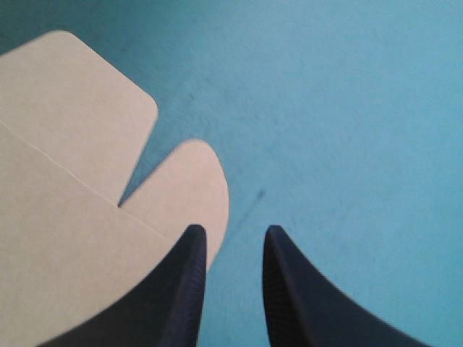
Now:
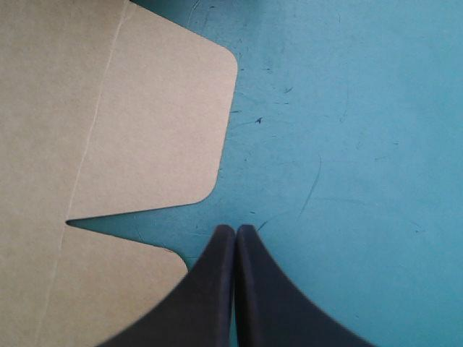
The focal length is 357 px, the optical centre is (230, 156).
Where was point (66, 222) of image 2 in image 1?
out of view
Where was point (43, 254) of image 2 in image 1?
out of view
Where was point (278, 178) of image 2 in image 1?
out of view
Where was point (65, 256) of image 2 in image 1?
out of view
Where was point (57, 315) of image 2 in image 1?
out of view
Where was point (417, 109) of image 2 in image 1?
out of view
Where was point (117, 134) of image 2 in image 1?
out of view
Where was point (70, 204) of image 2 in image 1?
out of view
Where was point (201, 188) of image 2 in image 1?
out of view
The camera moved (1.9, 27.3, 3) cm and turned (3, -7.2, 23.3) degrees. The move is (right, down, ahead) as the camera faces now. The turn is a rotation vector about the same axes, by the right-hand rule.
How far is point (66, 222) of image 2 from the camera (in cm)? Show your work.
In image 1: out of view, so can't triangulate
Depth ≈ 25.8 cm
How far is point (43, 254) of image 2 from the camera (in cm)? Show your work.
In image 1: out of view, so can't triangulate
Depth ≈ 25.3 cm
